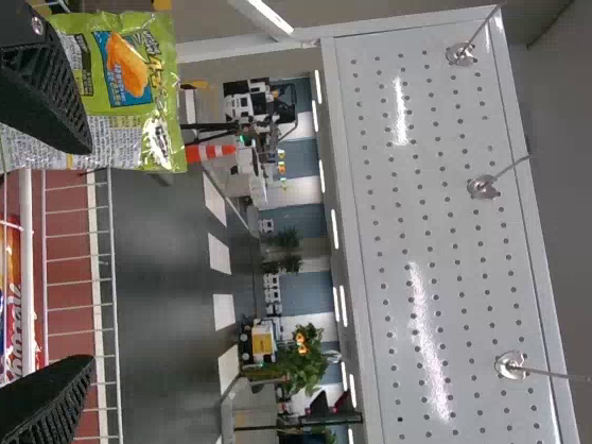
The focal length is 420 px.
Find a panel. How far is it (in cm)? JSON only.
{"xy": [442, 319], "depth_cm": 41.1}
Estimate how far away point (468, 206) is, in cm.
42.1
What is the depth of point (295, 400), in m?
6.86
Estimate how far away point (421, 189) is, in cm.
42.7
